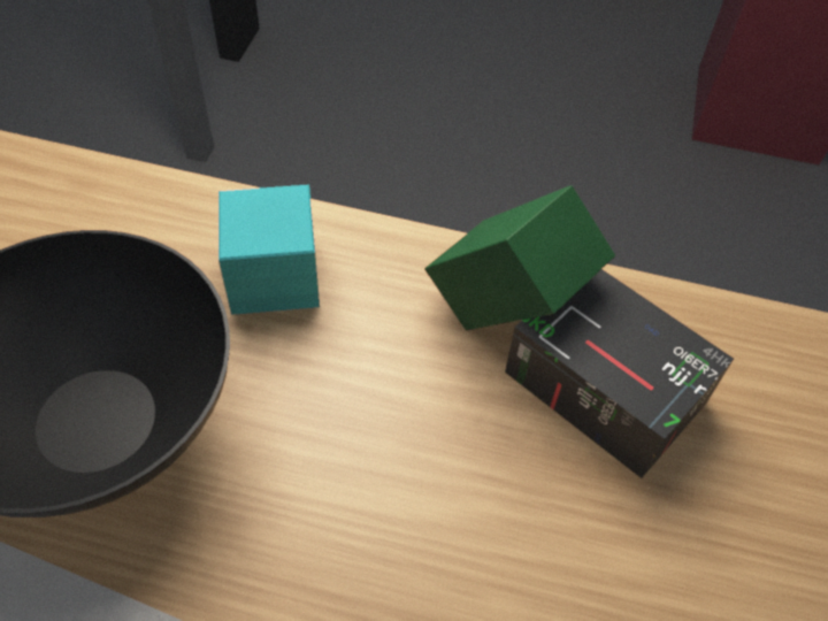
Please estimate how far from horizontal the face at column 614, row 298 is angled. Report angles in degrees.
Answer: Approximately 0 deg.
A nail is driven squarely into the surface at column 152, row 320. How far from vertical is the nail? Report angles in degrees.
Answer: Approximately 47 deg.
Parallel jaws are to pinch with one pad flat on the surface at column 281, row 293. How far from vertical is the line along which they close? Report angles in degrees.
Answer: Approximately 90 deg.
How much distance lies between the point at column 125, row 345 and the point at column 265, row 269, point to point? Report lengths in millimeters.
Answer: Approximately 73 mm.
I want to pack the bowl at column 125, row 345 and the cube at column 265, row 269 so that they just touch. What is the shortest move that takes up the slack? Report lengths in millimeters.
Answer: Approximately 17 mm.
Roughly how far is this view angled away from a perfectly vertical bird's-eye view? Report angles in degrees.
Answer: Approximately 36 deg.
